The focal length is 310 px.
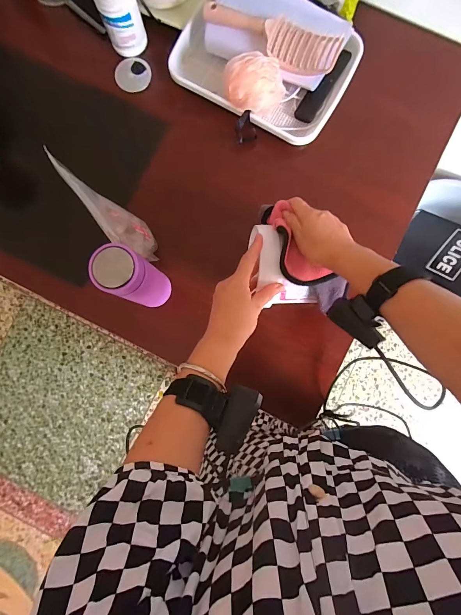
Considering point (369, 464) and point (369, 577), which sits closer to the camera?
point (369, 577)

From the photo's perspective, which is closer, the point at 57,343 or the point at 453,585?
the point at 453,585

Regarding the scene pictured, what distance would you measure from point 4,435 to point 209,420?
138.9 cm

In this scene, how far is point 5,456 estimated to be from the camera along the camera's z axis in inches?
50.56

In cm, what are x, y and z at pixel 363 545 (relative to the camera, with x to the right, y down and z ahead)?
(8.9, 15.9, 20.8)

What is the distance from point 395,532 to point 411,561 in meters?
0.022

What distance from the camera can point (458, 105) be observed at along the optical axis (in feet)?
1.815

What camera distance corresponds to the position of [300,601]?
7.19 inches

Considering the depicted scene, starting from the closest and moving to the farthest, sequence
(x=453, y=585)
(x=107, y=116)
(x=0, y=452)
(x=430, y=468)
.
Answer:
(x=453, y=585) → (x=430, y=468) → (x=107, y=116) → (x=0, y=452)

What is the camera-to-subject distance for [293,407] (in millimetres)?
575

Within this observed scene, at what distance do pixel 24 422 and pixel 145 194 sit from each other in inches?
48.93

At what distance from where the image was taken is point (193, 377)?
33.9 cm

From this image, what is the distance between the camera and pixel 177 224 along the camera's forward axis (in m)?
0.596

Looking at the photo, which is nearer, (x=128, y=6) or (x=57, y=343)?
(x=128, y=6)

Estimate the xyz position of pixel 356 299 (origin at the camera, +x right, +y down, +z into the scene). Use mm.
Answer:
(146, -9, 359)

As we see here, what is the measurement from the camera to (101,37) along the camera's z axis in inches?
24.12

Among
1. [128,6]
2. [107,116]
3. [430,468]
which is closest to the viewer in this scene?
[430,468]

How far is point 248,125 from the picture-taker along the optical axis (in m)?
0.561

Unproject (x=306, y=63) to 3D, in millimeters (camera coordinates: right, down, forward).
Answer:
(127, -407, 517)

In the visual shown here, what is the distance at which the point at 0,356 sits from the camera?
131.2cm

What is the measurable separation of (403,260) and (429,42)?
1.764 ft

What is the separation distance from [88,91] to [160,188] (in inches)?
9.54

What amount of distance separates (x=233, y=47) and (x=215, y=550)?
0.730 metres
